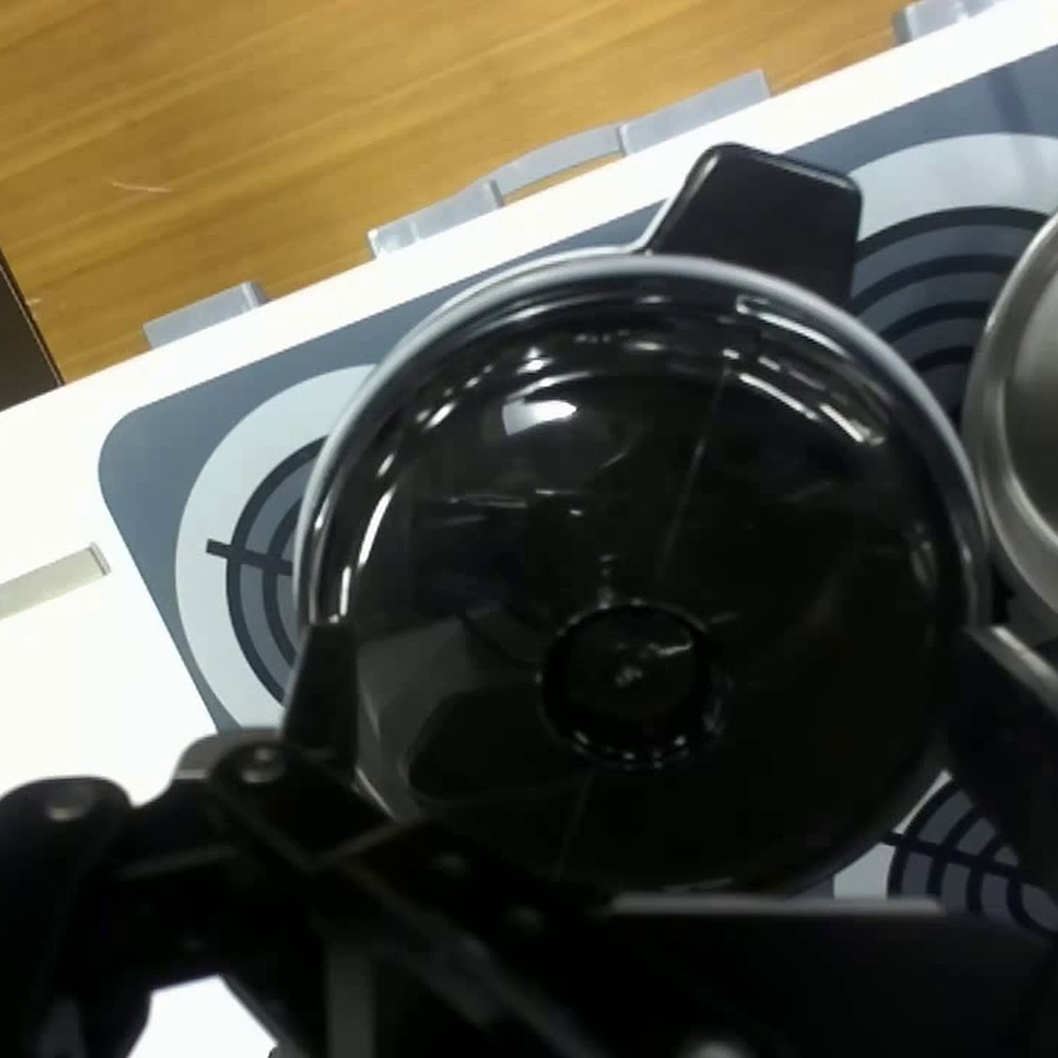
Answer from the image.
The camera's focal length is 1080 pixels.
> Estimate the round black knob's real width, not how big it looks in the image.
roughly 2.6cm
> the depth at the round black knob?
roughly 16.6cm
